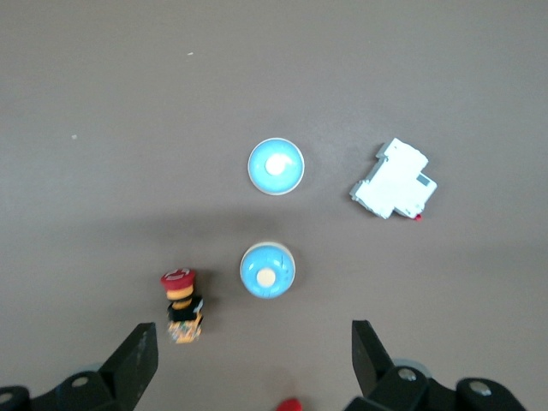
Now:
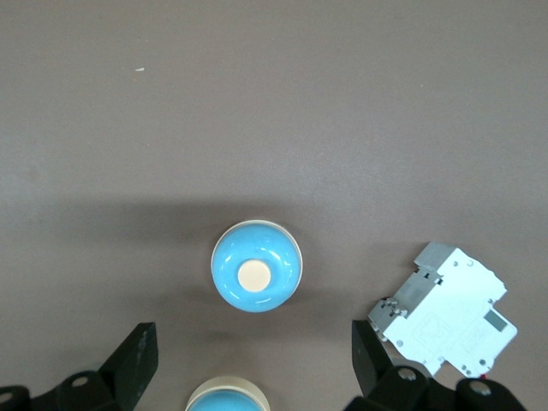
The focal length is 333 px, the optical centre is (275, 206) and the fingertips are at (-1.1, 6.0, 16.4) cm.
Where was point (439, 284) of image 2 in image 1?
[387, 161]
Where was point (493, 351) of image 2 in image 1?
[423, 199]
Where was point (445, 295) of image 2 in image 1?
[391, 167]
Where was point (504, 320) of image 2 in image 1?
[428, 179]
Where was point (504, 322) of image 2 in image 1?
[428, 180]
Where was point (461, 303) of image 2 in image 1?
[401, 171]
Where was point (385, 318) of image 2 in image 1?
[357, 187]
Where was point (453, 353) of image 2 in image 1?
[399, 202]
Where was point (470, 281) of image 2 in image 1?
[406, 158]
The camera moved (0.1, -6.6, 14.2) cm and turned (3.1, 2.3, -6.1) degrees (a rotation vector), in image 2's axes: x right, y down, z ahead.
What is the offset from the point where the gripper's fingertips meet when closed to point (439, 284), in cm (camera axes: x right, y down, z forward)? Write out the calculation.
In image 1: (387, 161)
Lens distortion: small
Corrected for the turn = (387, 161) rotated by (-3.1, -2.3, 6.1) degrees = (375, 191)
Shift in y = 191 - 284 = -93 px
Pixels from centre = 191 - 206 = -15 px
Depth = (focal length * move down - pixels from centre * move ahead) / shift = (333 * (-6.6) - (-15) * 14.2) / (-93) = (-2197.8 - (-213)) / (-93) = -1984.8 / (-93) = 21.3 cm
Right of the camera = (x - centre x) * depth / focal length = (439 - 275) * 21.3 / 333 = 10.5 cm
Down from the camera = (y - centre y) * depth / focal length = (284 - 206) * 21.3 / 333 = 5.0 cm
From the fingertips = (right, down, depth) - fingertips = (10.5, 5.0, 21.3) - (-1.1, 6.0, 16.4) = (11.6, -1.0, 4.9) cm
If I closed now, would that point be between the fingertips? no
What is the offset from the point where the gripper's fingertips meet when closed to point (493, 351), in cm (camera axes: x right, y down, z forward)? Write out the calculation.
In image 1: (423, 199)
Lens distortion: small
Corrected for the turn = (423, 199) rotated by (-3.1, -2.3, 6.1) degrees = (406, 232)
Shift in y = 232 - 351 = -119 px
Pixels from centre = 232 - 206 = 26 px
Depth = (focal length * move down - pixels from centre * move ahead) / shift = (333 * (-6.6) - 26 * 14.2) / (-119) = (-2197.8 - 369.2) / (-119) = -2567 / (-119) = 21.6 cm
Right of the camera ≈ 14.3 cm
Down from the camera ≈ 9.5 cm
From the fingertips = (right, down, depth) - fingertips = (14.3, 9.5, 21.6) - (-1.1, 6.0, 16.4) = (15.4, 3.5, 5.2) cm
If I closed now, would that point be between the fingertips? no
